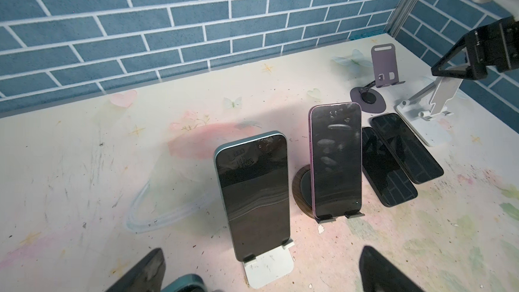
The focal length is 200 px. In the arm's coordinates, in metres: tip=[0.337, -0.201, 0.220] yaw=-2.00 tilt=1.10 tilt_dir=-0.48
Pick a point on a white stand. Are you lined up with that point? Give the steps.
White stand: at (268, 267)
Going straight down, the gripper lands at: (247, 276)
Gap right in the image ≈ 0.028 m
Gap up in the image ≈ 0.009 m
Image right, in the arm's axes = (cos(yaw), sin(yaw)) = (cos(-2.00), sin(-2.00)) = (-0.416, -0.909)
Image up, in the arm's axes = (-sin(yaw), cos(yaw)) = (0.909, -0.416)
Move = gap right × image right + gap up × image up = 0.028 × (-0.416, -0.909) + 0.009 × (0.909, -0.416) = (-0.003, -0.029) m
Goal = tip + move = (0.337, -0.201) + (-0.003, -0.029) = (0.334, -0.230) m
Distance to move = √((-0.003)² + (-0.029)²) = 0.029 m
Lined up (within 0.02 m)? 0.029 ≥ 0.02, so no
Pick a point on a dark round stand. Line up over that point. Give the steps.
Dark round stand: at (302, 190)
Going straight down, the gripper lands at: (247, 276)
Gap right in the image ≈ 0.083 m
Gap up in the image ≈ 0.109 m
Image right, in the arm's axes = (cos(yaw), sin(yaw)) = (cos(-2.00), sin(-2.00)) = (-0.416, -0.909)
Image up, in the arm's axes = (-sin(yaw), cos(yaw)) = (0.909, -0.416)
Move = gap right × image right + gap up × image up = 0.083 × (-0.416, -0.909) + 0.109 × (0.909, -0.416) = (0.065, -0.121) m
Goal = tip + move = (0.337, -0.201) + (0.065, -0.121) = (0.402, -0.322) m
Distance to move = √(0.065² + (-0.121)²) = 0.137 m
Lined up before the move (within 0.02 m)? 0.137 ≥ 0.02, so no
